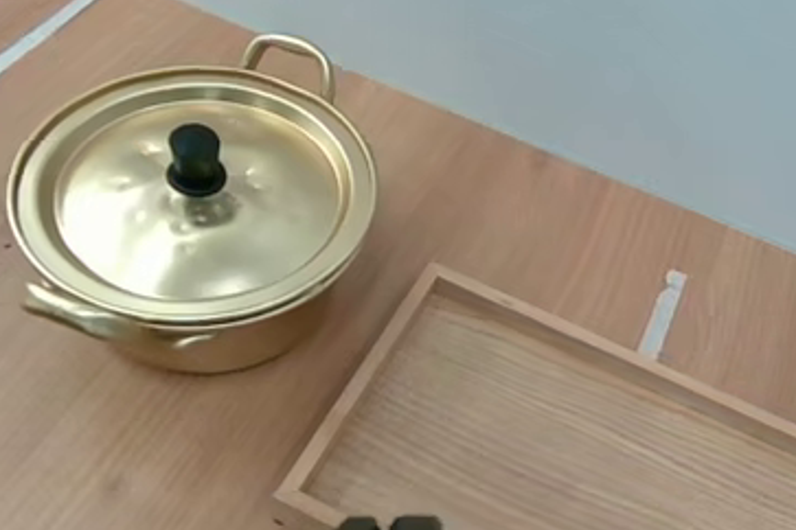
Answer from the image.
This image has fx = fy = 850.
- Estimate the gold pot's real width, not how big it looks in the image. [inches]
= 6.4
